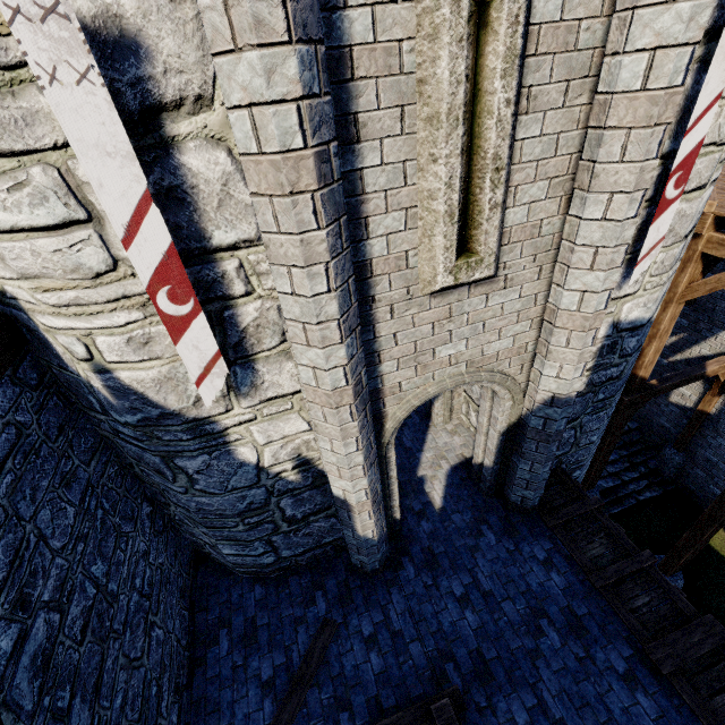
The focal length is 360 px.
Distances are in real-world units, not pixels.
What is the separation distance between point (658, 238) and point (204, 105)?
4689 millimetres

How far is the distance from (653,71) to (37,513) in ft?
20.8

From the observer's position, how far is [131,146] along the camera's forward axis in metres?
2.22

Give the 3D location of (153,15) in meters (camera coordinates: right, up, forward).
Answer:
(-1.23, 2.04, 2.13)

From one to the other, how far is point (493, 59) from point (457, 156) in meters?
0.65

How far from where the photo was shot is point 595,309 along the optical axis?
392 cm

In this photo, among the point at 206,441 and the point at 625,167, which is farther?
the point at 206,441

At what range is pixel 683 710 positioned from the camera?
4375 millimetres

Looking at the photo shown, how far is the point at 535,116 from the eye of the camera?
310cm

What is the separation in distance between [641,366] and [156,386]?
9645 millimetres

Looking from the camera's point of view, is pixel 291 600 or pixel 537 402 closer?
pixel 537 402

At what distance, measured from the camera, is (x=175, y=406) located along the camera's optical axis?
12.0 ft

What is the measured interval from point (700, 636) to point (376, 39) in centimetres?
770

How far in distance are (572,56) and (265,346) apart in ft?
11.7

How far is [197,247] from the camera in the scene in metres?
2.90

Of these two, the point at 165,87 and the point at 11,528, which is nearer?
the point at 165,87

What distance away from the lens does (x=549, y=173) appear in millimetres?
3447

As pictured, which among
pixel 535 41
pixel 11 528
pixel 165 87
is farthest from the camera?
pixel 11 528

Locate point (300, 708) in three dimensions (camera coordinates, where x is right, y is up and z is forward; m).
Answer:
(-0.81, -4.54, 4.75)

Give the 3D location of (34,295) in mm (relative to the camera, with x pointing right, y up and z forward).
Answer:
(-2652, 545, 2932)

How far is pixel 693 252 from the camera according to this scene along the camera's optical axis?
6668mm

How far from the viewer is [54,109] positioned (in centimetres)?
202

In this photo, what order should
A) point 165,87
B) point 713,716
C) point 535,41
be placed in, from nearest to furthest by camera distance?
point 165,87, point 535,41, point 713,716
